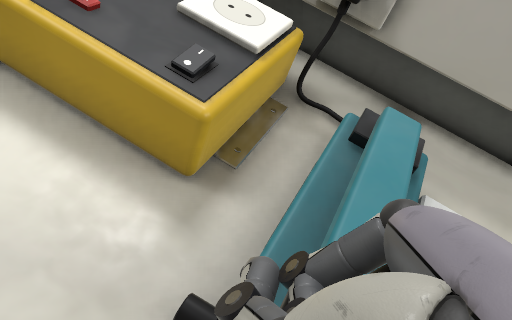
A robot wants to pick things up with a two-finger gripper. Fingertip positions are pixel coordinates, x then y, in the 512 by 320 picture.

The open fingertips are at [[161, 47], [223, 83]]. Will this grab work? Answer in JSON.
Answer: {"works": true}

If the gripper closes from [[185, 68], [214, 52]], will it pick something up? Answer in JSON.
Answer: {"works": false, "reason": "finger_hits_object"}

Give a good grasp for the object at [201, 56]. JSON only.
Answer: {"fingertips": [[170, 50], [216, 78]]}

